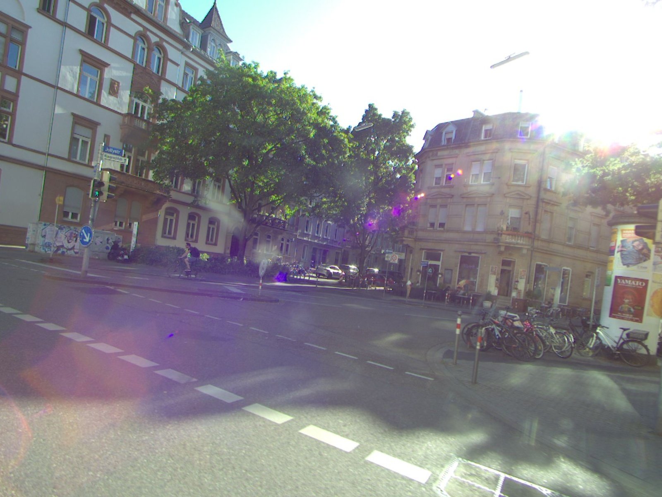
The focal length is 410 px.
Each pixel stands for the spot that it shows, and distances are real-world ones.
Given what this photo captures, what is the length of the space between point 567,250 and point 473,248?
7.44 metres

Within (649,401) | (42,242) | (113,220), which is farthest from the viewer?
(113,220)

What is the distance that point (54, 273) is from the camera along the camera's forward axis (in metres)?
13.5

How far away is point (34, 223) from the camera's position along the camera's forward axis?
2431cm

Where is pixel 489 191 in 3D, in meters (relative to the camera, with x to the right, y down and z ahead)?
(12.20, -4.26, 32.33)

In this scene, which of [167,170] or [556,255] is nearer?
[167,170]

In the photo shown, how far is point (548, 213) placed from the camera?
32.1 metres

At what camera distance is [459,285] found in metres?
33.1

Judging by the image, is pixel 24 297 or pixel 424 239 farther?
pixel 424 239

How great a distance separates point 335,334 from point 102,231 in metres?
22.8

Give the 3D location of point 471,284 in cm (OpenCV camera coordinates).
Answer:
(1095, 274, 3244)

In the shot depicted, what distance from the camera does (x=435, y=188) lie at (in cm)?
3582

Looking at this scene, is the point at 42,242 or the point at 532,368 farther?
the point at 42,242

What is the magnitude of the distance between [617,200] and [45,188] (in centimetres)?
3043

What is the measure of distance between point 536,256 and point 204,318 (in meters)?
28.9

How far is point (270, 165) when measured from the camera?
22.6m

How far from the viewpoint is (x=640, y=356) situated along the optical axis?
1133cm

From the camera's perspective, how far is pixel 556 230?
32.2 m

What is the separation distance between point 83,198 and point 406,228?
83.5 ft

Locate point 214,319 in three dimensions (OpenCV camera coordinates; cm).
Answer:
(-268, 156, 922)

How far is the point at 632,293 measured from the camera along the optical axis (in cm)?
1211

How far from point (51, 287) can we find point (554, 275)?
32981 millimetres

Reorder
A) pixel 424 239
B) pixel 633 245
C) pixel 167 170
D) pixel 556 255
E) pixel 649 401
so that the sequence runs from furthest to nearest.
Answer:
1. pixel 424 239
2. pixel 556 255
3. pixel 167 170
4. pixel 633 245
5. pixel 649 401
